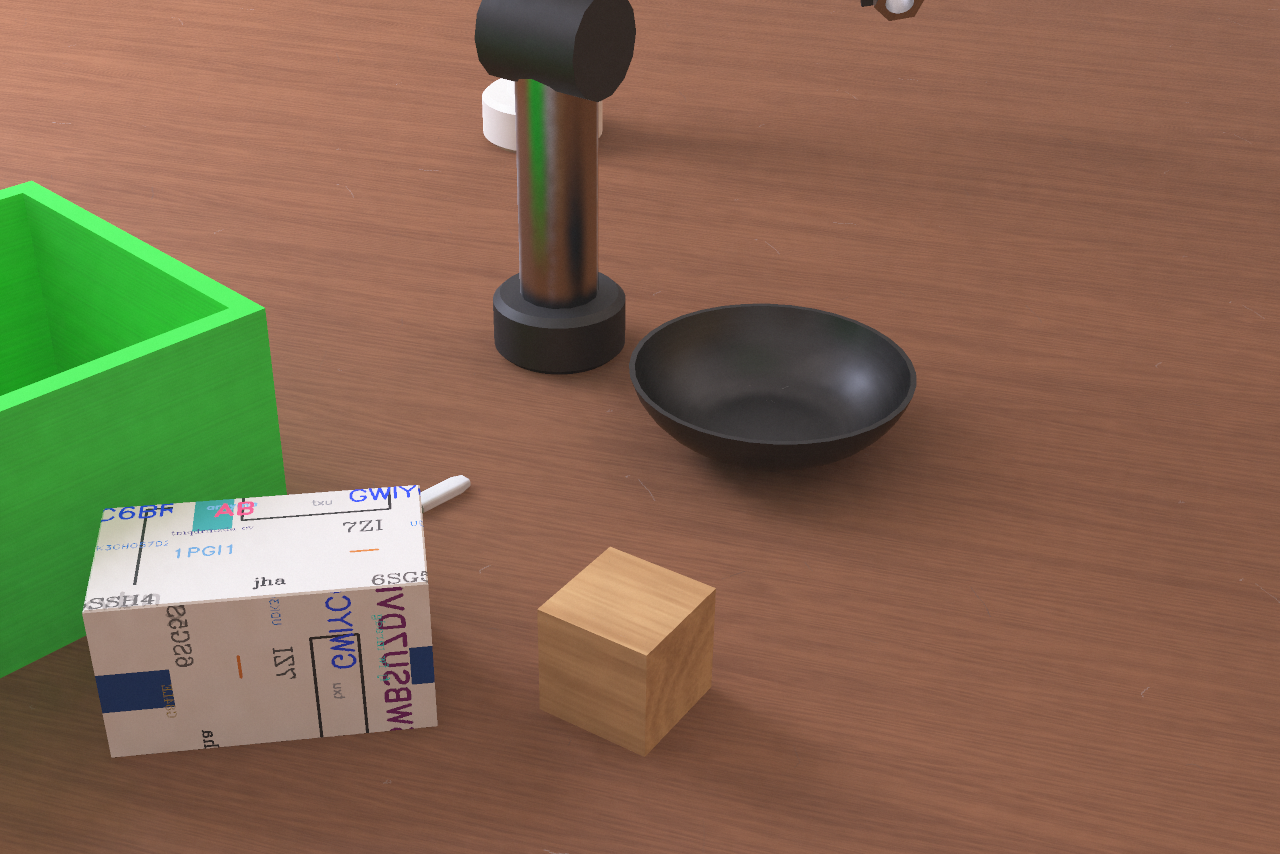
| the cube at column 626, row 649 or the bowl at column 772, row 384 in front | The cube. |
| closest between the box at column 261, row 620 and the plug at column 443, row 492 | The box. |
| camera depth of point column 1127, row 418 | 0.888 meters. |
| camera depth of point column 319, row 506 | 0.676 meters. |
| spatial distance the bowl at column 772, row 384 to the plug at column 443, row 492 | 0.201 meters. |
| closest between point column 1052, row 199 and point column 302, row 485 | Point column 302, row 485. |
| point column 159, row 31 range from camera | 1.423 meters. |
